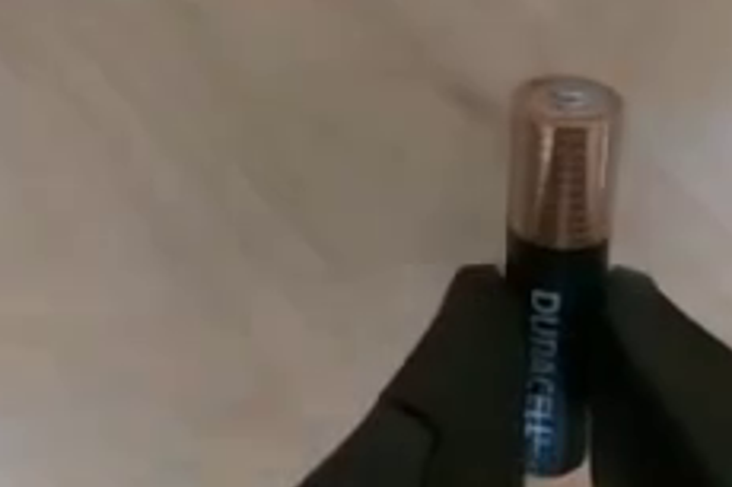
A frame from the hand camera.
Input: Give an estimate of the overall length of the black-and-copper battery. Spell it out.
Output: Four centimetres.
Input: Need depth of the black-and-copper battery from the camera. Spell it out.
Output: Ten centimetres.
